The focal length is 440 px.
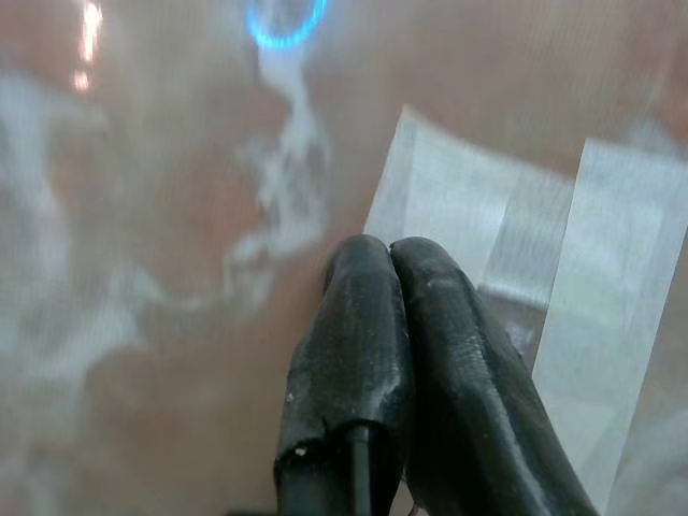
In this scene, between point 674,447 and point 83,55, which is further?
point 674,447

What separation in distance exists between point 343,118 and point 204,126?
0.113 feet

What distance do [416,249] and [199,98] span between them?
0.065 m

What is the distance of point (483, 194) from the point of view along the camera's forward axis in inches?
4.48

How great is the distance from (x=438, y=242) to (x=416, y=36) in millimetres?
52

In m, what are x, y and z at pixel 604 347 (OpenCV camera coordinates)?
(0.075, 0.028, 0.123)

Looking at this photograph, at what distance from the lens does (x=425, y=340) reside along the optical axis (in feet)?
0.211

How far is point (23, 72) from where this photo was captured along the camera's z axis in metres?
0.102

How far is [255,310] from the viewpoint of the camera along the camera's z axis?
0.375 feet

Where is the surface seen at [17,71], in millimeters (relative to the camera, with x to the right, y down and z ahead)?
(-77, -42, 102)

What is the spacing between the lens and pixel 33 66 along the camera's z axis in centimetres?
10.2

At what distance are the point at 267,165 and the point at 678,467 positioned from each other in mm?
152

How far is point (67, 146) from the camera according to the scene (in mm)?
105

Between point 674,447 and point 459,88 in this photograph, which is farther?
point 674,447

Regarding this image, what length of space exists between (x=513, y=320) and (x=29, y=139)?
0.435 feet

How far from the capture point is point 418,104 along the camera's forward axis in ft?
0.359

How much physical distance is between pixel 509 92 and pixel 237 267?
83mm

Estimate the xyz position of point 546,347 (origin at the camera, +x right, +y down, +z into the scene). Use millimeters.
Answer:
(57, 28, 121)

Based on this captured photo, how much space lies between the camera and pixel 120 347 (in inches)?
4.46

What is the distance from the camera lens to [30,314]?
0.111 metres
